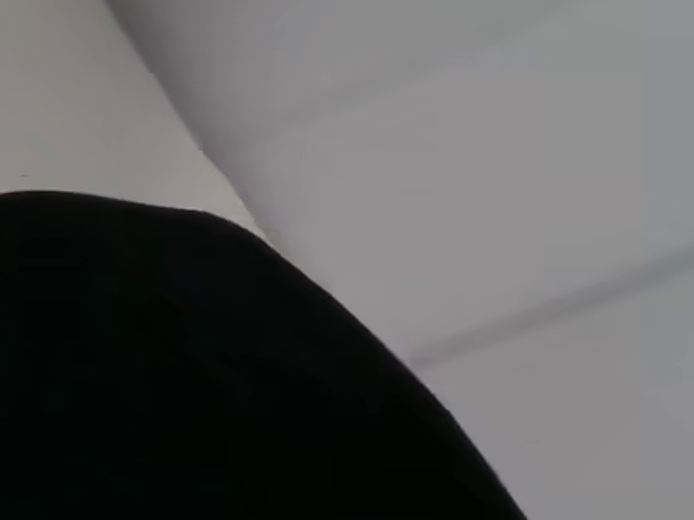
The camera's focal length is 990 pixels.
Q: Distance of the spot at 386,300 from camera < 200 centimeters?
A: yep
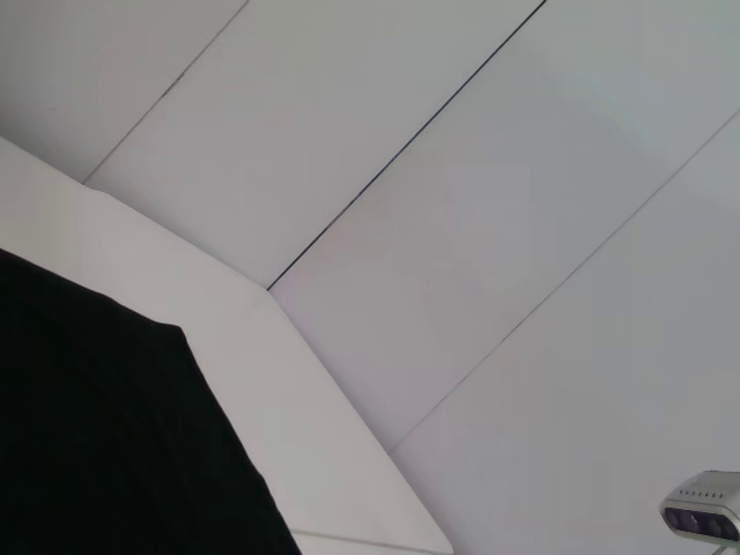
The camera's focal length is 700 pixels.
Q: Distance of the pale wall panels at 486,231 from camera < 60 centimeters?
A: nope
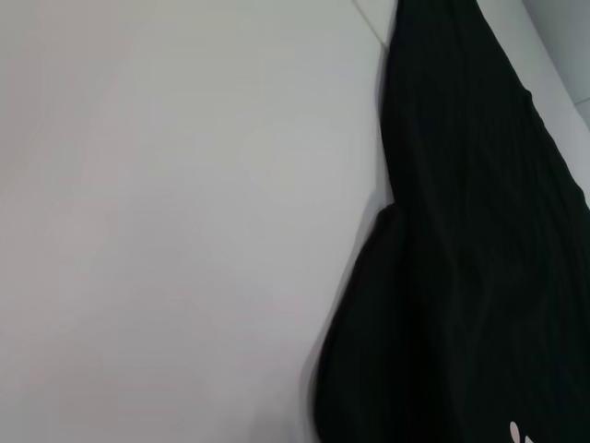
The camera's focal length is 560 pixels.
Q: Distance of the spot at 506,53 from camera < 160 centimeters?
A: yep
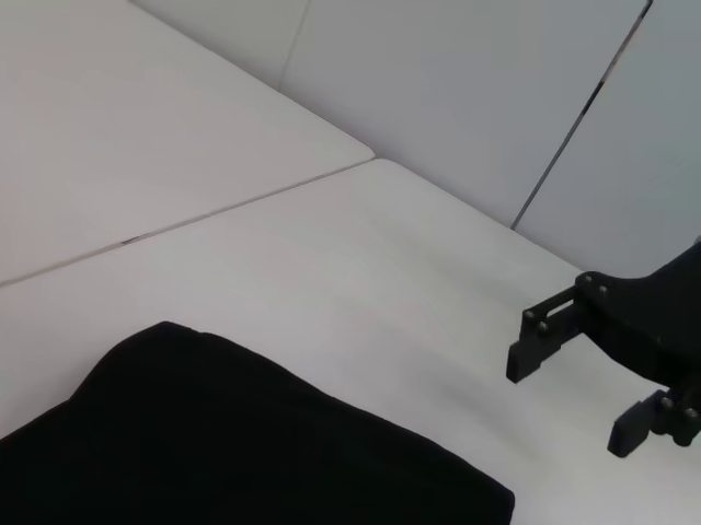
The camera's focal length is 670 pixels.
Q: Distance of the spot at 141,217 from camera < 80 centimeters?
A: yep
